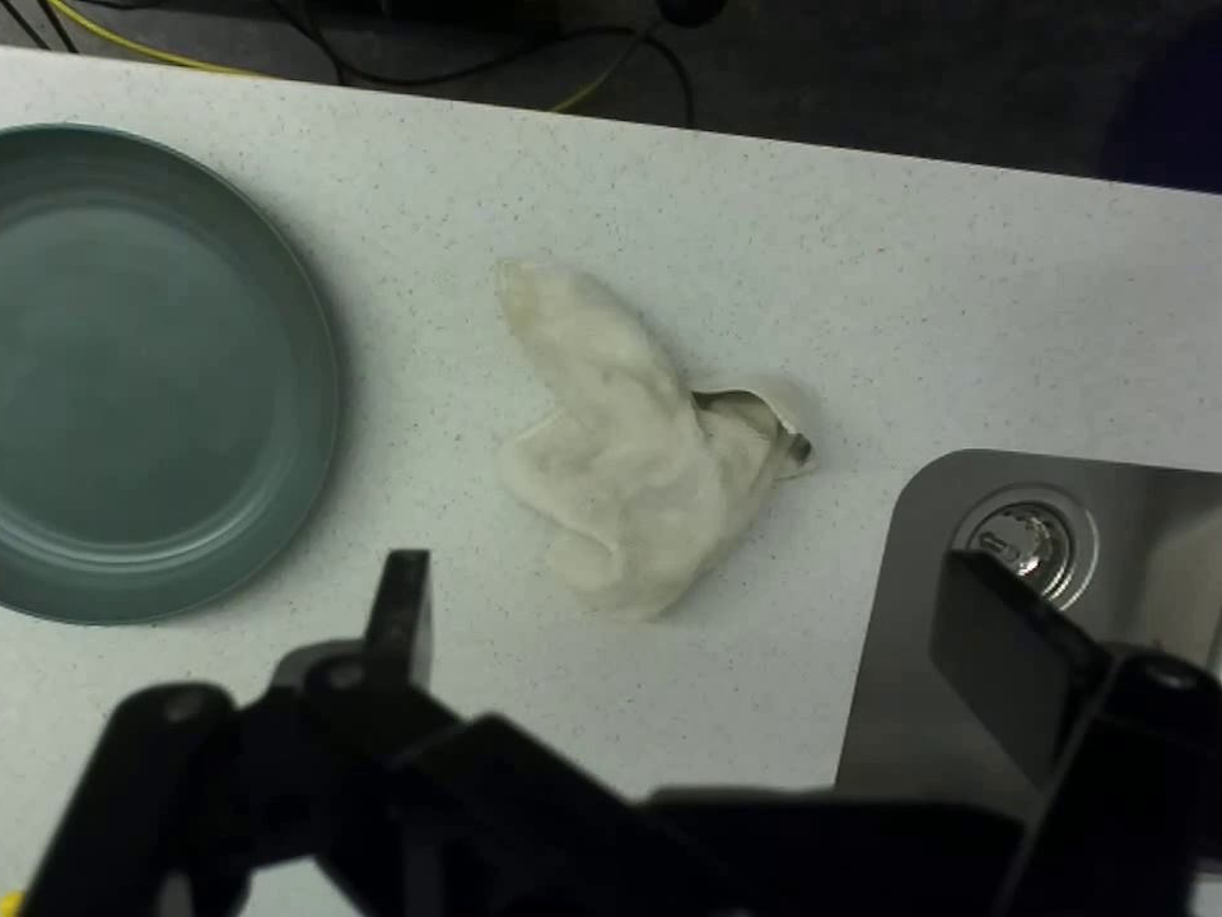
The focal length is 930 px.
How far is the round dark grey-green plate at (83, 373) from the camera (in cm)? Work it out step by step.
Physical size ≈ 25.5 cm
Opposite edges: (80, 127), (80, 622)
Apparent size = 622 − 127 = 495 px
Depth = focal length × physical size ÷ apparent size = 930 × 25.5 ÷ 495 = 47.9 cm
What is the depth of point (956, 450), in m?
0.529
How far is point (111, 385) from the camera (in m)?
0.498
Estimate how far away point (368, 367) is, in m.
0.505
